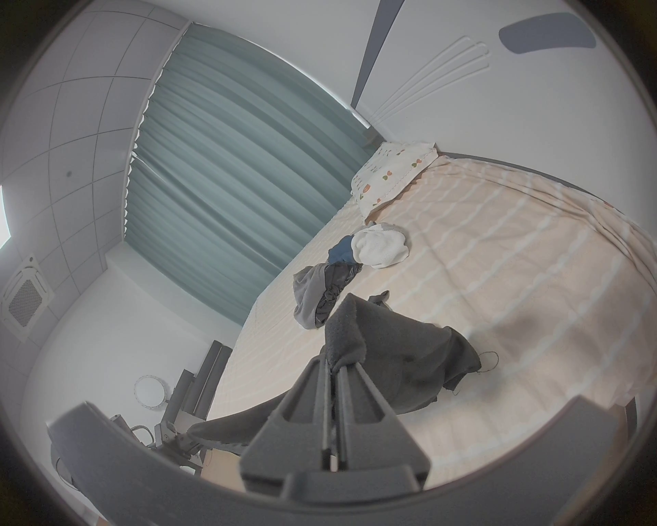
<question>What's nearer the camera in this picture, the surface at <188, 304> or the surface at <385, 261>?</question>
<answer>The nearer one is the surface at <385, 261>.</answer>
<question>Tell me the distance from the viewpoint to the surface at <181, 308>.</question>
<answer>Close to 231 centimeters.</answer>
<question>Quick one: depth of the surface at <192, 340>?</question>
<answer>Roughly 229 centimeters from the viewpoint.</answer>
<question>Say which is more distant from the camera: the surface at <353, 162> or the surface at <218, 341>.</question>
<answer>That's the surface at <218, 341>.</answer>
<question>Is the surface at <235, 152> nearer than 70 centimeters to the camera or not? Yes or no?</question>
<answer>no</answer>
<question>How distant is the surface at <181, 308> from the surface at <192, 340>?</question>
<answer>Just about 55 centimeters.</answer>
<question>I'm wondering how far the surface at <188, 304> is from the surface at <218, 341>.</question>
<answer>78 centimeters</answer>
